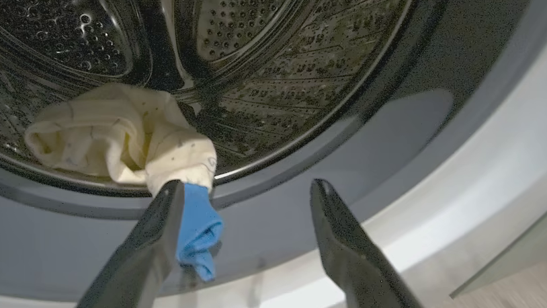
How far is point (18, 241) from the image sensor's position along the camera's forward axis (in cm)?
19.3

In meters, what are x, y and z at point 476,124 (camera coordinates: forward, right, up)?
(0.188, 0.112, 0.016)

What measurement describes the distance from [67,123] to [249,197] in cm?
14.5

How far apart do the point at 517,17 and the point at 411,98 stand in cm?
6.8

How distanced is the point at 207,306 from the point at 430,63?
0.233 meters

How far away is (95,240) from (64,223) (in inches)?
0.97

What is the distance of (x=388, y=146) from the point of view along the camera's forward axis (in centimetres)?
20.8

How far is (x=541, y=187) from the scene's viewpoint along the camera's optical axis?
0.247 m

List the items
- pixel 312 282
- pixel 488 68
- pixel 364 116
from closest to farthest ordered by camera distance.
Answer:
pixel 488 68 < pixel 364 116 < pixel 312 282

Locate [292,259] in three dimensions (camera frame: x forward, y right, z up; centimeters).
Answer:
(24.9, 1.3, -7.9)

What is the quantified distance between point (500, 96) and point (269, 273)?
0.188m

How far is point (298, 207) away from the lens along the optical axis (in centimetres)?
24.4

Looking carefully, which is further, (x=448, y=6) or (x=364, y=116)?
(x=364, y=116)

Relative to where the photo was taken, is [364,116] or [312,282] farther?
[312,282]

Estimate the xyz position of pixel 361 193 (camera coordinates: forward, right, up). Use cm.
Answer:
(21.4, 5.4, -2.5)

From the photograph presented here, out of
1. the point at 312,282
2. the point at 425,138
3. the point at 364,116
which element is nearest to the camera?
the point at 425,138

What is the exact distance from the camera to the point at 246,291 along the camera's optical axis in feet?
0.871

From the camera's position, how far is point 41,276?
0.626 feet

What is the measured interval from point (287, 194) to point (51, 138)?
178mm

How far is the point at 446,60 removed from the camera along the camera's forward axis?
0.174m

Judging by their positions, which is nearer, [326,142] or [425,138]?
[425,138]

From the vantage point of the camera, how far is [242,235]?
244 mm

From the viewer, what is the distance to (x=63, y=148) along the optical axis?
0.224 metres
